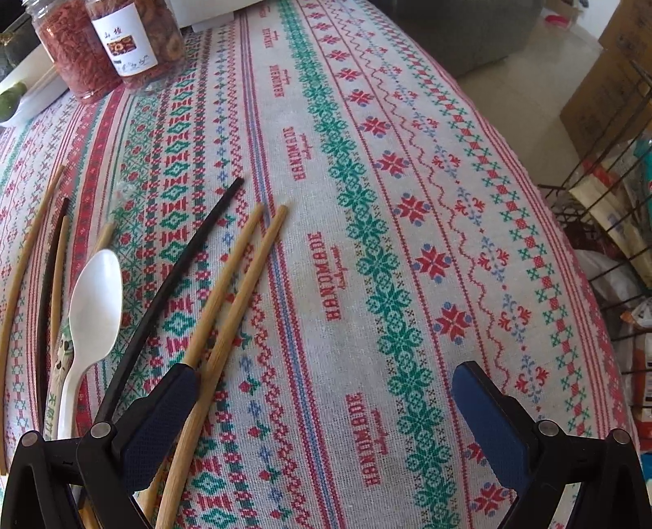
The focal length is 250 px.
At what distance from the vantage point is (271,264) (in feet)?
0.421

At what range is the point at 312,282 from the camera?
0.412 ft

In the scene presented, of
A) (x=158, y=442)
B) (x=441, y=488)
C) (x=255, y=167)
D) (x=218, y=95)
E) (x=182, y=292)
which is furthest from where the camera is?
(x=218, y=95)

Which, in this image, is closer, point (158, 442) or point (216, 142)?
point (158, 442)

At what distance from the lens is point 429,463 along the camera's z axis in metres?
0.099

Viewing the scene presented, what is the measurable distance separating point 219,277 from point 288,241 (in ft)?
0.112

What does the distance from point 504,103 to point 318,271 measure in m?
0.836

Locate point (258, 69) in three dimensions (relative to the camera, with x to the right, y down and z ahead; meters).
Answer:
(-0.049, -0.145, 0.175)

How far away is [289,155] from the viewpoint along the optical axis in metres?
0.148

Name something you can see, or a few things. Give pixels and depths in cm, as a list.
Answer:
- patterned tablecloth [408,212]: 13.7 cm
- black chopstick [165,287]: 12.0 cm
- white plastic spoon [92,309]: 10.8 cm

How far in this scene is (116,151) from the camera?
0.152 m

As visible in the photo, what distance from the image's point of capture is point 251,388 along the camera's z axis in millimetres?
111

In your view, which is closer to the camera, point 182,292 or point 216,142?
point 182,292

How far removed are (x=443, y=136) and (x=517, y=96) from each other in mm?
829

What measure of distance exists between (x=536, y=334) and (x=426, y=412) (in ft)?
0.210

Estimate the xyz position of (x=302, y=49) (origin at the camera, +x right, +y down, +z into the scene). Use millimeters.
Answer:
(-19, -171, 183)

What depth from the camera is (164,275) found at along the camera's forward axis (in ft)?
0.415

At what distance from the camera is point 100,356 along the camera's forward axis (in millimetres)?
104
